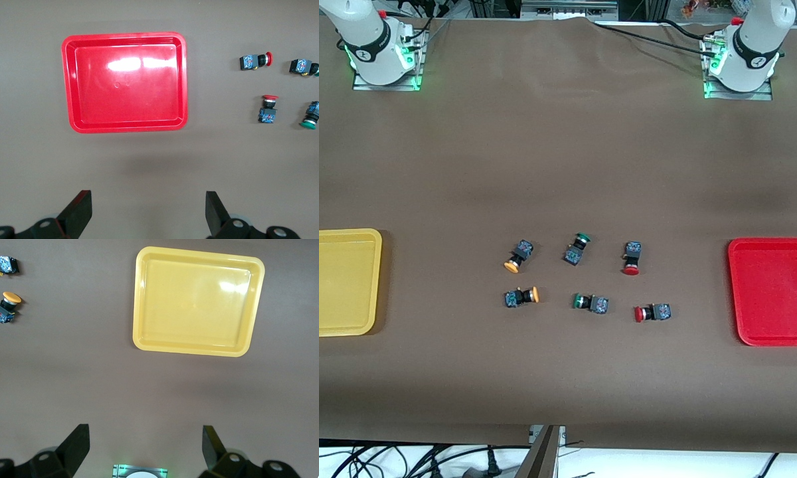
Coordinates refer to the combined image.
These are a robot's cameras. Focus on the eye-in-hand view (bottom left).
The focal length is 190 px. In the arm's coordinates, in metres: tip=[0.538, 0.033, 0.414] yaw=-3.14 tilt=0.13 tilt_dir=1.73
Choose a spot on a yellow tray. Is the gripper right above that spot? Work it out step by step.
Yellow tray: pixel (197, 351)
Where the gripper would land: (152, 346)
Offset right in the picture ~ 0.128 m
Offset up in the picture ~ -0.016 m
Picture right, in the arm's axes = (cos(yaw), sin(yaw)) = (cos(-3.14), sin(-3.14)) = (-1.000, -0.002)
Picture up, in the arm's axes = (-sin(yaw), cos(yaw)) = (0.002, -1.000)
Move = offset right * picture right + offset up * picture up = 0.128 * (-1.000, -0.002) + (-0.016) * (0.002, -1.000) = (-0.128, 0.016) m
Target = tip + move = (0.538, 0.033) + (-0.128, 0.016) = (0.410, 0.049) m
Length of the move = sqrt((-0.128)**2 + 0.016**2) = 0.129 m
Lined up (within 0.02 m)? 0.129 >= 0.02, so no
